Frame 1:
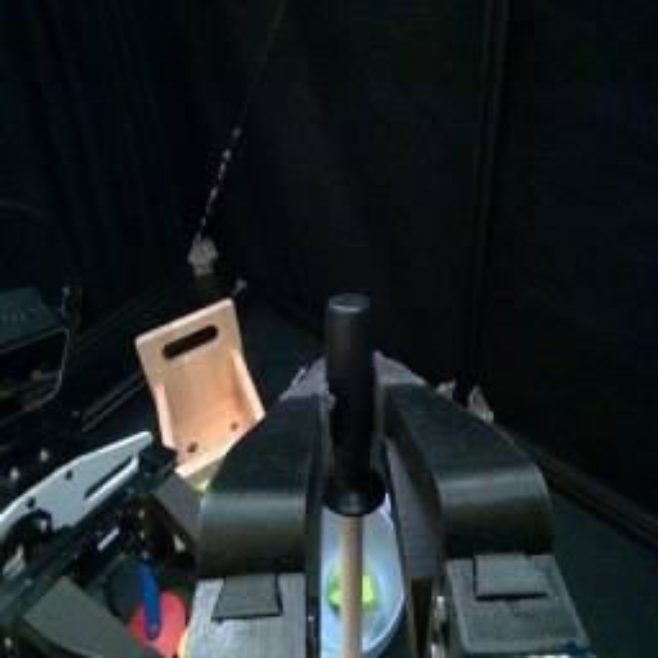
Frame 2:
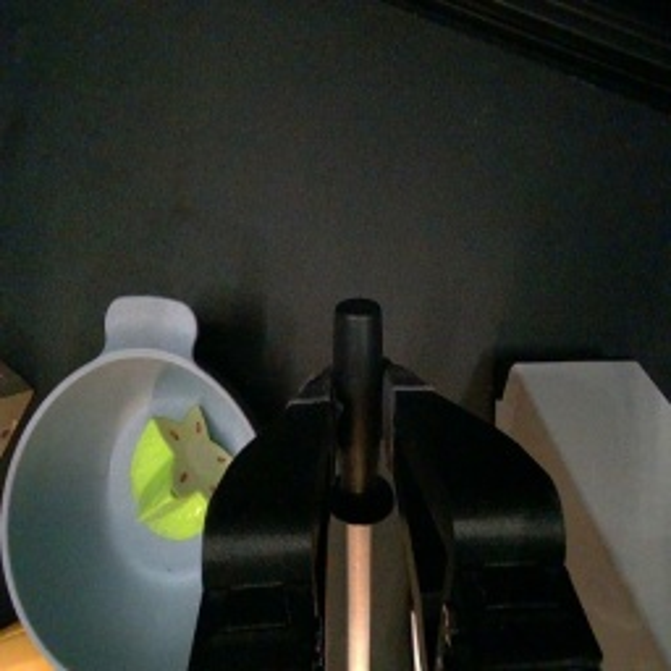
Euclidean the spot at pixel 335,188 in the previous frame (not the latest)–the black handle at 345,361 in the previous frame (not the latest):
51.0cm
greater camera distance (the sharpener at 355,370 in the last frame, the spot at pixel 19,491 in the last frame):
the spot at pixel 19,491 in the last frame
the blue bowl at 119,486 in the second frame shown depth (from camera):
23.4cm
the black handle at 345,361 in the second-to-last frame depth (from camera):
11.8cm
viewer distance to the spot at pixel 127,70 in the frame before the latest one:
73.2cm
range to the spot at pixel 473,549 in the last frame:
7.1cm
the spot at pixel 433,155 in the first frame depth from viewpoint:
47.4cm
